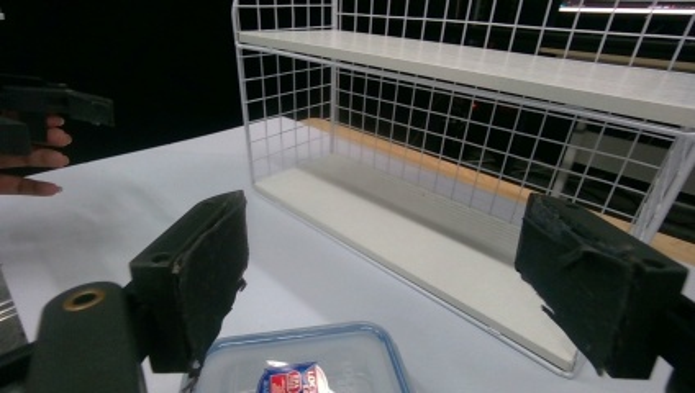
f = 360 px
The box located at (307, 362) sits 20.9 centimeters from the camera.
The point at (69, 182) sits 48.8 centimeters from the camera.
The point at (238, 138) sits 66.0 centimeters from the camera.
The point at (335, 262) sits 36.6 centimeters from the camera.
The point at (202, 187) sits 49.2 centimeters from the camera.
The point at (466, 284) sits 32.3 centimeters from the camera.
